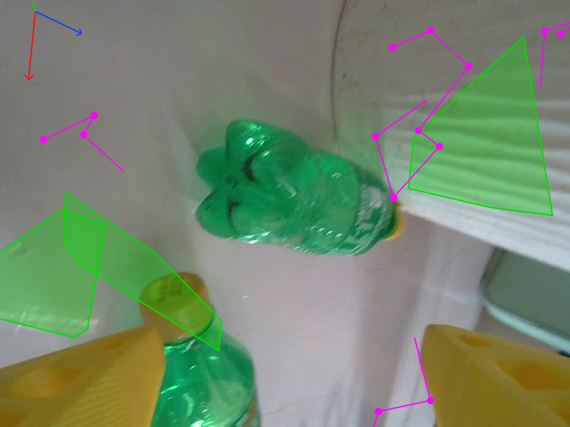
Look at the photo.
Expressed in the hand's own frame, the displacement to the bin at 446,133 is 3.2 inches to the right, 1.2 inches up and 4.5 inches forward.
